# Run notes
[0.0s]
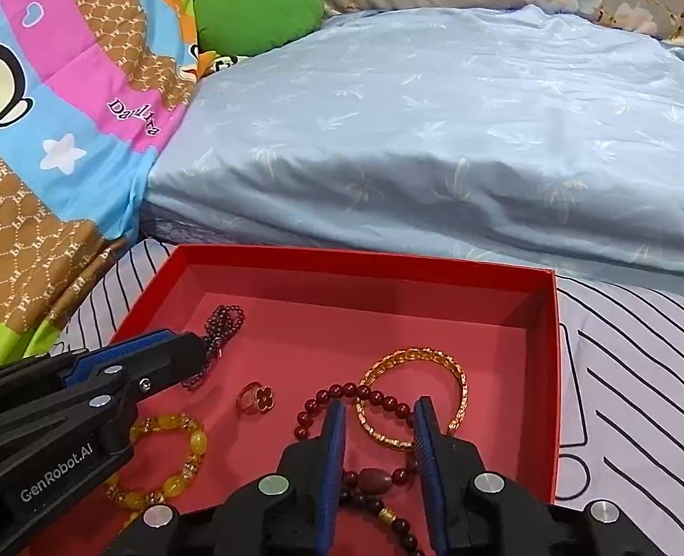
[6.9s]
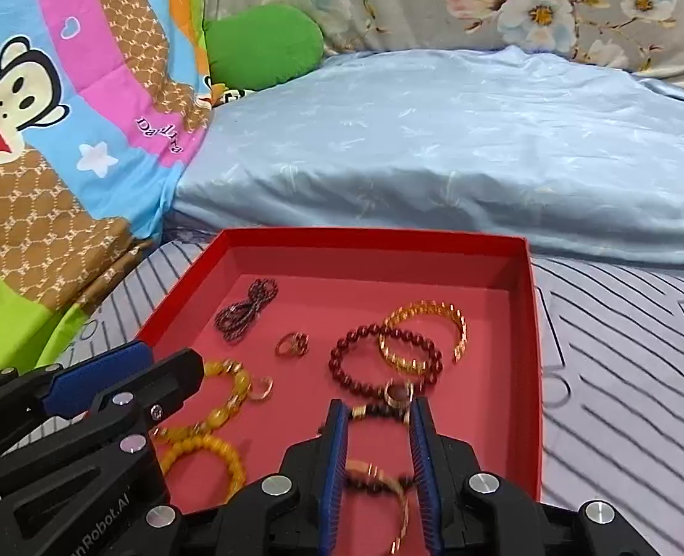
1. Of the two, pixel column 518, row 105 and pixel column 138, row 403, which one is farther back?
pixel column 518, row 105
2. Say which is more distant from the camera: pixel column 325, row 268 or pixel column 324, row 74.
pixel column 324, row 74
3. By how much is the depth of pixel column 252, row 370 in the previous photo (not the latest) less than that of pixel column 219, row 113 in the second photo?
20 in
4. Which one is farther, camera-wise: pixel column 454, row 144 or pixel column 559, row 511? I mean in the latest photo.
pixel column 454, row 144
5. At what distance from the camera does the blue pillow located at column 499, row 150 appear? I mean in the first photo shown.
11 in
